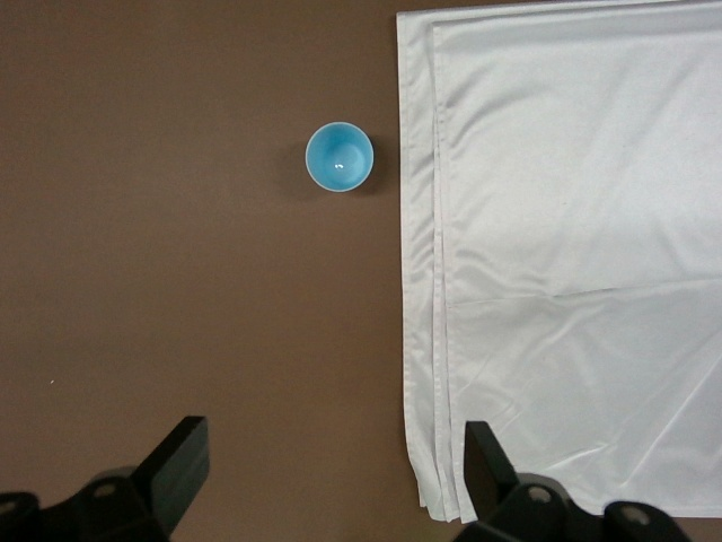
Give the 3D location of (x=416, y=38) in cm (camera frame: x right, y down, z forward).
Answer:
(6.5, -29.6, 54.4)

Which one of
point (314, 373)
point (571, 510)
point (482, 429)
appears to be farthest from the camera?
point (314, 373)

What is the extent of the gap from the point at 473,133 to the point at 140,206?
45.3 centimetres

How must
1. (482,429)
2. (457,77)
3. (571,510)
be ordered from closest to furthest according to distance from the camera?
1. (571,510)
2. (482,429)
3. (457,77)

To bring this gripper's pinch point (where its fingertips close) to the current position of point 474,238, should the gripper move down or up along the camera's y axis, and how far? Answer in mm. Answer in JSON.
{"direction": "up", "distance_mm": 112}

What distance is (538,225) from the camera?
577mm

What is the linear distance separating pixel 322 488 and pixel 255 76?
58.5cm

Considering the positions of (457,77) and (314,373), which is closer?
(457,77)

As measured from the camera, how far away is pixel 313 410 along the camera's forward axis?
0.629 m

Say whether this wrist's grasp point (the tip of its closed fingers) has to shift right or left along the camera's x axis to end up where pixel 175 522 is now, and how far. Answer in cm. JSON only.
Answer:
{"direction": "left", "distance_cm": 4.5}

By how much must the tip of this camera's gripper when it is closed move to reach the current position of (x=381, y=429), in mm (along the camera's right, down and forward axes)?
(35, 160, 466)

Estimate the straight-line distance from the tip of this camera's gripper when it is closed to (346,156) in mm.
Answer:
457

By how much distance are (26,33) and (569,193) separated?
2.396 ft

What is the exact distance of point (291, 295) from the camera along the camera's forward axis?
1.980 feet

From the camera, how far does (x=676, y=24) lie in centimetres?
53.3

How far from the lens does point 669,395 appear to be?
609 mm

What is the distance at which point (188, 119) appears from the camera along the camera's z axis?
57.0 cm

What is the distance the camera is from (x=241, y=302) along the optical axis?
0.607 m

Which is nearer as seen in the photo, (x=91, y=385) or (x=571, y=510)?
(x=571, y=510)

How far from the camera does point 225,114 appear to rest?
56.8 centimetres

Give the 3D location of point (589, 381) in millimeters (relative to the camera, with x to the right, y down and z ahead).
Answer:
(315, 147, 609)

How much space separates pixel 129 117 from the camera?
572 millimetres

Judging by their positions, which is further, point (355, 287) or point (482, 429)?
point (355, 287)

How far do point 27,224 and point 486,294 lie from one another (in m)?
0.638

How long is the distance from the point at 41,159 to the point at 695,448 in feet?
3.263

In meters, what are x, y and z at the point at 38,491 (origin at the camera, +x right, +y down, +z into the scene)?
(-0.497, 0.329, 0.663)

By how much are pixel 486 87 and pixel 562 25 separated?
0.116m
